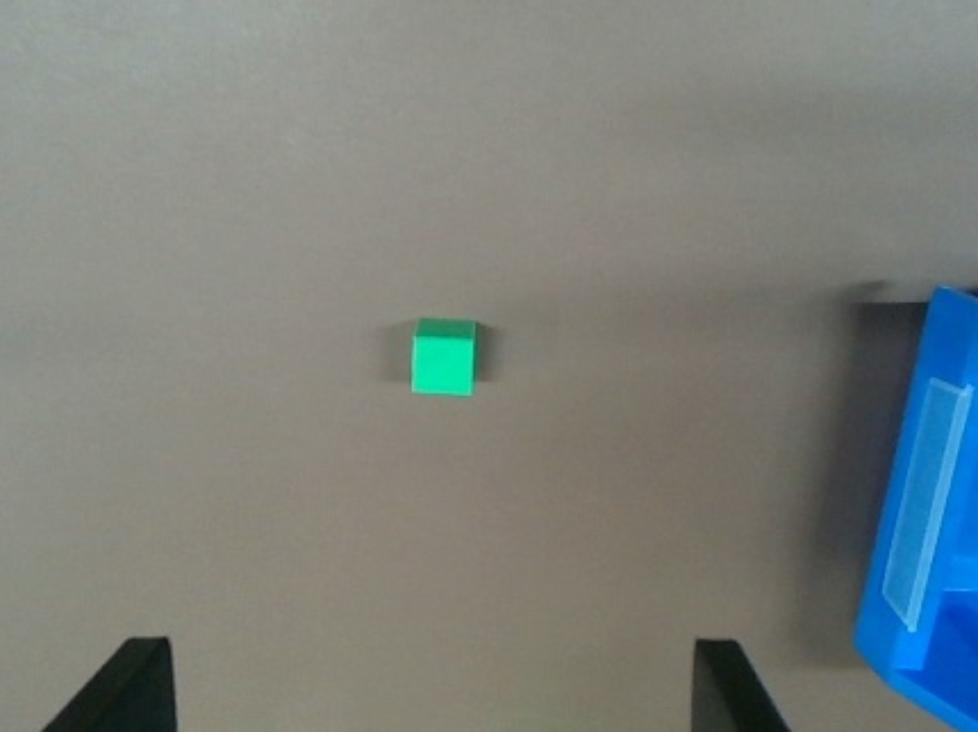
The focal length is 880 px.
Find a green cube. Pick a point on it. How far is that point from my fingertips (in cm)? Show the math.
Where the fingertips would meet: pixel (436, 697), depth ≈ 16.4 cm
Green cube: pixel (442, 342), depth ≈ 50.0 cm
Forward = object depth − fingertip depth = 50.0 − 16.4 = 33.6 cm
Right of the fingertips ≈ -1.7 cm
Down from the fingertips ≈ -7.5 cm
Distance = √(forward² + right² + down²) = √(33.6² + (-1.7)² + (-7.5)²) = 34.5 cm
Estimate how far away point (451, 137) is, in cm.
48.9
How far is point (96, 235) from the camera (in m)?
0.51
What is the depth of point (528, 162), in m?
0.49
